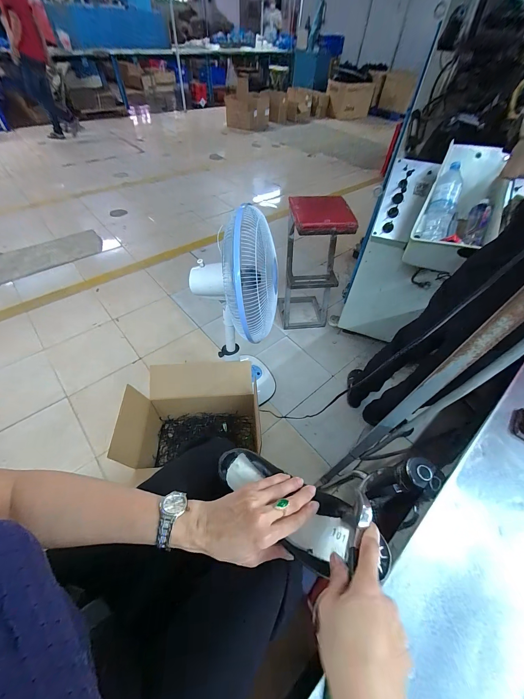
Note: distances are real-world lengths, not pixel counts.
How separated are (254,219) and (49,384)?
1.443 meters

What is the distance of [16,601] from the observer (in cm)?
16.8

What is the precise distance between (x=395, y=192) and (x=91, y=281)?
2129 millimetres

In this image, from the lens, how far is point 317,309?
6.035 ft

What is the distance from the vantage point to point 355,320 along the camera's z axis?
1570 mm

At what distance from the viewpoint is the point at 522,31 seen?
814 mm

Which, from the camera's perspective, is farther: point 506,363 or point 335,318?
point 335,318

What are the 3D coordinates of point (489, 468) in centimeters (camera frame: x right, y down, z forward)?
(43.1, 22.7, 49.2)

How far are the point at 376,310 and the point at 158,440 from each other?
1314mm

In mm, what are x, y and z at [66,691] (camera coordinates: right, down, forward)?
(-108, 189, 143)

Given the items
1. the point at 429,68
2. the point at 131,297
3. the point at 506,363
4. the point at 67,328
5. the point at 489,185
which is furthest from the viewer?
the point at 131,297

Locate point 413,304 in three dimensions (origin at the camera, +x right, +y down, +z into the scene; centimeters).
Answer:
(76.7, -22.7, 133.5)

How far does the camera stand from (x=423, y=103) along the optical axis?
4.182 feet

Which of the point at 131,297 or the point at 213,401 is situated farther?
the point at 131,297

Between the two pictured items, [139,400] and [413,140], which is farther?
[413,140]

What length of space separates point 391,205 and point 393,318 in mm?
575

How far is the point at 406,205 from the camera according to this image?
108.7cm

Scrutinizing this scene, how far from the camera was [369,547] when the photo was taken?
0.274 m

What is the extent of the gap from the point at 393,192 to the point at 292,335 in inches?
35.88

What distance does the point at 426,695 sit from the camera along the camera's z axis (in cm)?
32.2

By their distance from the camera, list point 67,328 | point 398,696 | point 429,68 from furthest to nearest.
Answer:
point 67,328
point 429,68
point 398,696

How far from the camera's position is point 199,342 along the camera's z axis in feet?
5.486

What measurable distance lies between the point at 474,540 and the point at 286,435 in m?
0.946
